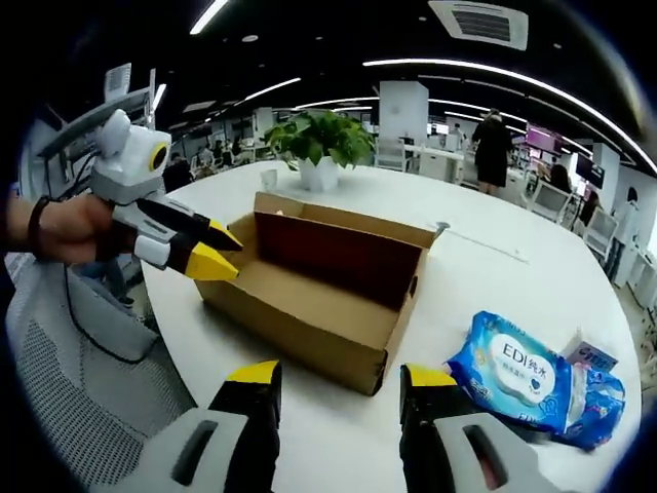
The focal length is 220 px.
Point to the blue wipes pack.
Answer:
(513, 372)

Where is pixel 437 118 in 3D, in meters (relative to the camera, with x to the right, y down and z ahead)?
(2.844, -4.158, 4.738)

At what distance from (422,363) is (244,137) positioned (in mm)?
6864

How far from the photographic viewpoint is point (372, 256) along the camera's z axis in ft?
0.94

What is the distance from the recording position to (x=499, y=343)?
0.18 metres

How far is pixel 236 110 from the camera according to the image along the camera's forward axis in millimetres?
4657

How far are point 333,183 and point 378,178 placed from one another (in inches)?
11.09

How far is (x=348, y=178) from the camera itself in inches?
36.63

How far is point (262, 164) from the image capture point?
1477 millimetres

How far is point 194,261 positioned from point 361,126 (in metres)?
0.72

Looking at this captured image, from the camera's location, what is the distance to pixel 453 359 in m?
0.17

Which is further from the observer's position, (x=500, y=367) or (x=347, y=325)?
(x=347, y=325)

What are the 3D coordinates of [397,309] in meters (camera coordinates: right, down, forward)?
(0.080, 0.062, 0.283)

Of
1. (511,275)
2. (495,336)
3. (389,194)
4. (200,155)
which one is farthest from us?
(200,155)

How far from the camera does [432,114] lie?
15.511 feet

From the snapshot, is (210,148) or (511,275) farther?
(210,148)

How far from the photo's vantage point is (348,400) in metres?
0.18

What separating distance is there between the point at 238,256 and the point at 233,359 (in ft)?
0.62
